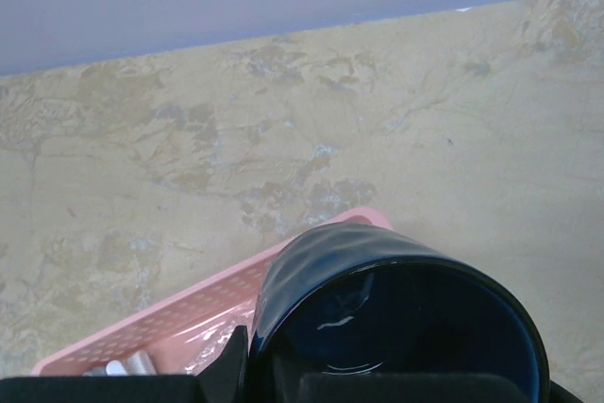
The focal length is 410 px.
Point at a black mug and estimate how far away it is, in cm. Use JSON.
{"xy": [376, 306], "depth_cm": 17.9}
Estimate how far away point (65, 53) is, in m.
0.480
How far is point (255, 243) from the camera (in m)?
0.386
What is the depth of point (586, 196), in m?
0.331
